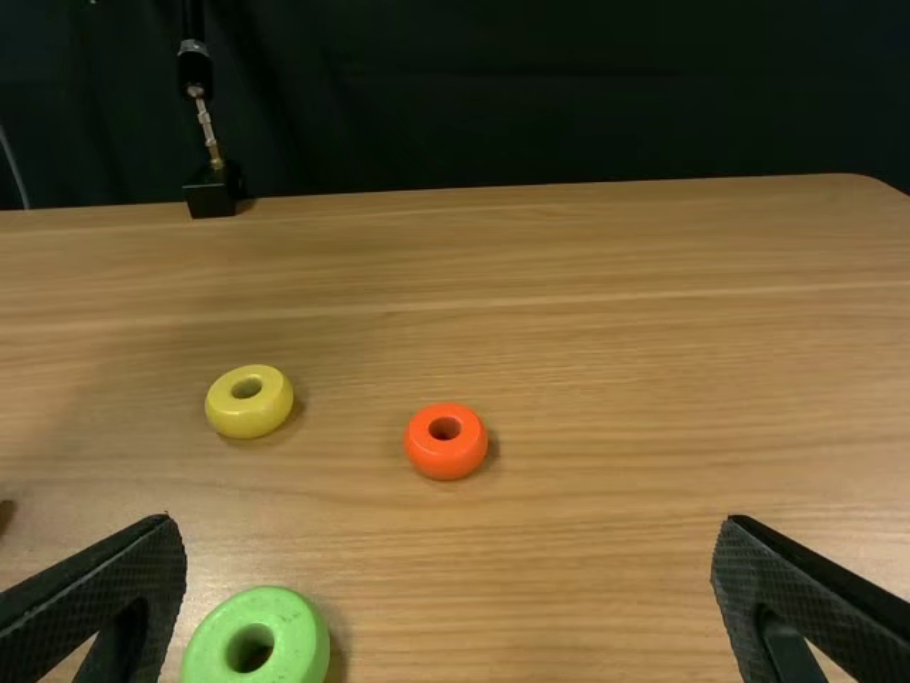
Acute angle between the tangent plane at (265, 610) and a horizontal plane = 2 degrees
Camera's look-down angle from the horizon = 37 degrees
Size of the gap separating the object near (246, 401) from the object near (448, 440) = 0.075 meters
